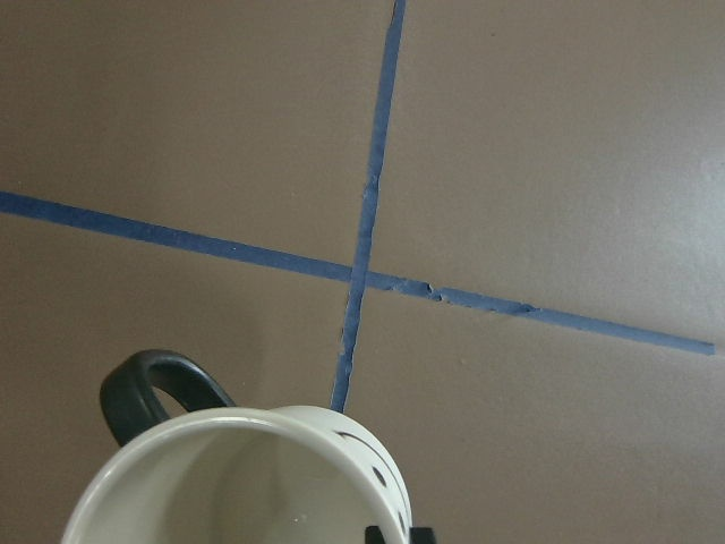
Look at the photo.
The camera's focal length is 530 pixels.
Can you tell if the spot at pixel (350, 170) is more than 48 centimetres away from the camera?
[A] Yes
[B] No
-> [B]
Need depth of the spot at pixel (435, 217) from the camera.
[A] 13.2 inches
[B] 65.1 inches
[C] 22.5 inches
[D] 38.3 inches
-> [A]
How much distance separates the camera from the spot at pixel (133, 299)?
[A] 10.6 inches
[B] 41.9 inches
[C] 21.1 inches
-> [A]
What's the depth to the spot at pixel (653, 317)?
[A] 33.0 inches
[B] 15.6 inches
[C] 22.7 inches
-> [B]
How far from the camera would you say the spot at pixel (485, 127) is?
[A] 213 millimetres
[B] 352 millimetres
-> [B]
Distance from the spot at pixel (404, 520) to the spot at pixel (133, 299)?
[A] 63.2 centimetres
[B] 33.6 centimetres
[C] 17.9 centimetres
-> [C]
